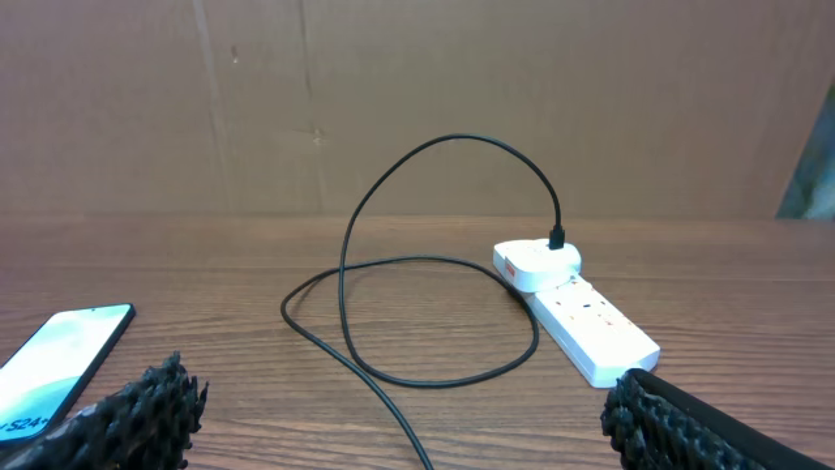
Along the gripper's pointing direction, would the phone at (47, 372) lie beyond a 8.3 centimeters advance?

Yes.

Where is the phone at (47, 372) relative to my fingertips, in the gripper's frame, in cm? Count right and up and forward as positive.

-30.1, -17.5, 19.1

